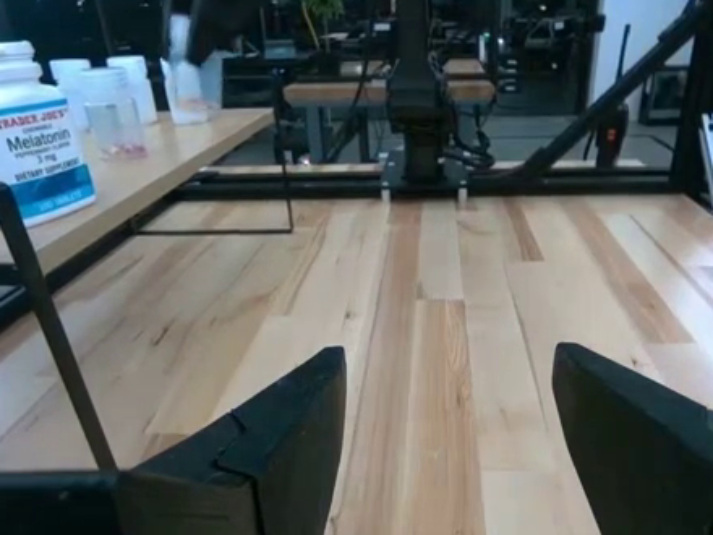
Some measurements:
Comparing how far the surface at (x=624, y=7) and the surface at (x=472, y=422) are from the camera, the nearer is the surface at (x=472, y=422).
The surface at (x=266, y=193) sits 78.7 cm from the camera.
Measured from the camera, the surface at (x=670, y=279) sits behind the surface at (x=83, y=213) by 18.7 cm.
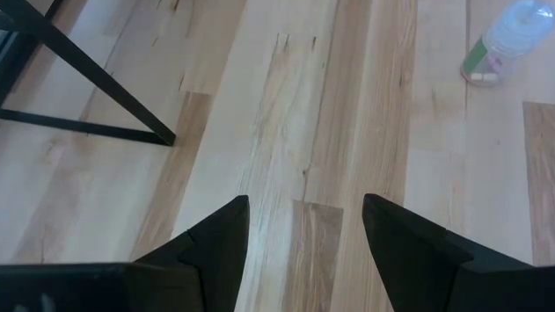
Comparing how far the surface at (x=18, y=58) and the surface at (x=440, y=39) are from the camera, the nearer is the surface at (x=440, y=39).
The surface at (x=339, y=177) sits 23.3 cm from the camera.
Measured from the camera, the surface at (x=510, y=100) sits behind the surface at (x=238, y=272) by 14.8 cm.
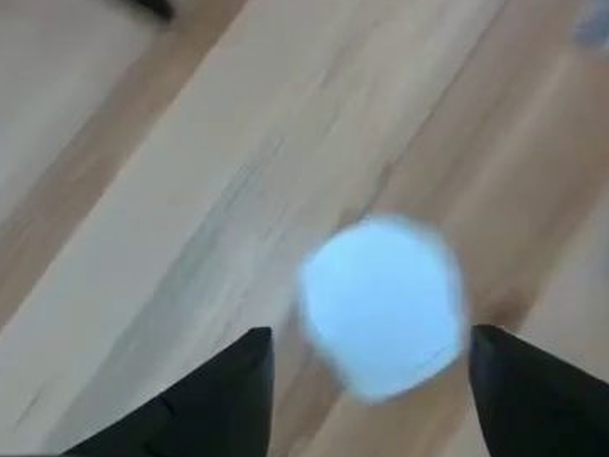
Comparing how far the surface at (x=419, y=275) and the surface at (x=257, y=110) are from the camera, the nearer is the surface at (x=419, y=275).
The surface at (x=454, y=147) sits 23.4 cm from the camera.
Measured from the camera, the surface at (x=132, y=59) sits behind the surface at (x=328, y=380) by 4.1 cm.
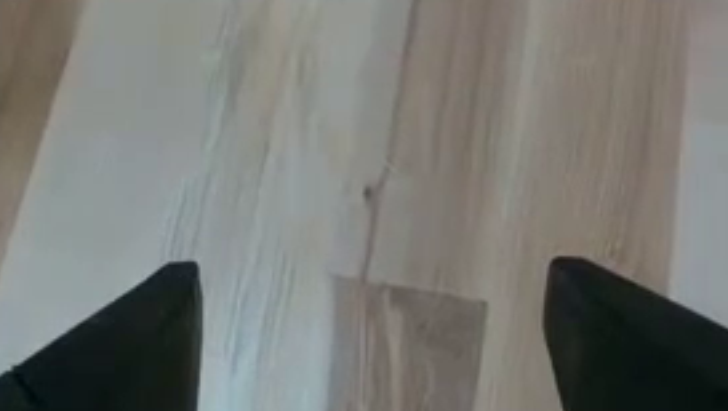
Comparing how far the surface at (x=334, y=166) and the surface at (x=638, y=316) are from the camera, the nearer is the surface at (x=638, y=316).
The surface at (x=148, y=113) sits 24.8 cm from the camera.
